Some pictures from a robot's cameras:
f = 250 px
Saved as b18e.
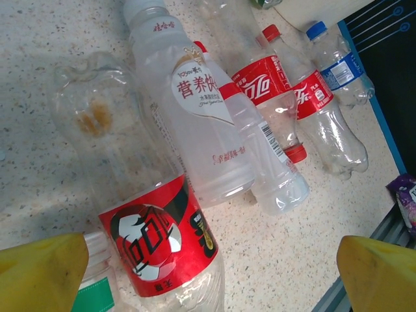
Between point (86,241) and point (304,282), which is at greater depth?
point (304,282)
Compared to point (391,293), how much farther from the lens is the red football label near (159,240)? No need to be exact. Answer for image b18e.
9 centimetres
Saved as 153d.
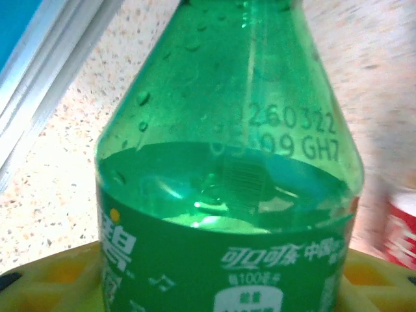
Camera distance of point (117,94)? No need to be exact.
15 centimetres
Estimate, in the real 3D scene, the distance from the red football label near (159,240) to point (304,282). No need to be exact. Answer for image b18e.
24 centimetres
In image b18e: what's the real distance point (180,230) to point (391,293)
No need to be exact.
12 centimetres
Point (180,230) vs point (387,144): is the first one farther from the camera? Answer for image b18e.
nope
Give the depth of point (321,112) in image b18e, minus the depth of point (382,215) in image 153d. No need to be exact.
19 centimetres
